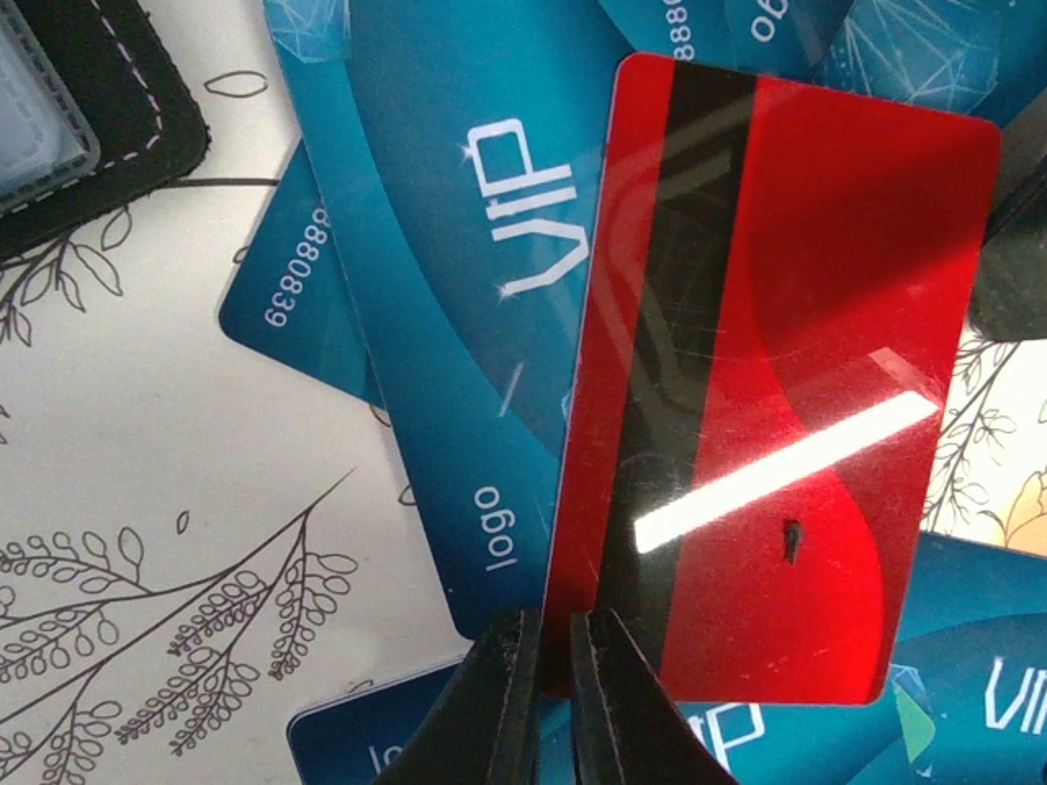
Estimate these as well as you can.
Q: What's the end-to-end length of the red credit card at pixel (x=794, y=200)? Use cm. Roughly is fine. Number only.
A: 9
Q: The red credit card at pixel (x=794, y=200) is how far from the black card holder at pixel (x=95, y=36)? Use cm. Roughly is fine. Number only.
A: 8
